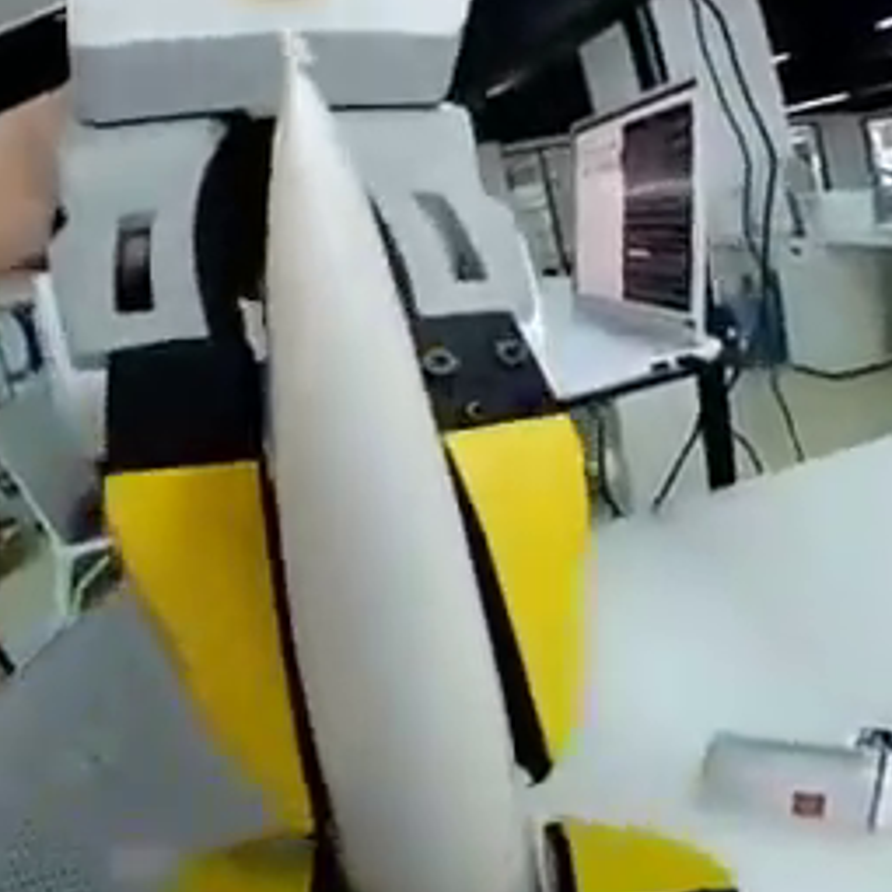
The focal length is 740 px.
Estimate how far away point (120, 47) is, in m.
0.102
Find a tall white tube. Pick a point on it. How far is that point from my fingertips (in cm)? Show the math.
Where the fingertips would meet: pixel (512, 805), depth ≈ 12.8 cm
Tall white tube: pixel (439, 837), depth ≈ 7.6 cm
Forward = object depth − fingertip depth = 7.6 − 12.8 = -5.2 cm
Right of the fingertips ≈ -1.3 cm
Down from the fingertips ≈ -1.8 cm
Distance = √(forward² + right² + down²) = √((-5.2)² + (-1.3)² + (-1.8)²) = 5.7 cm
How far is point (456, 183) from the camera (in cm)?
13.2
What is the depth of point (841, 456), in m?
0.663
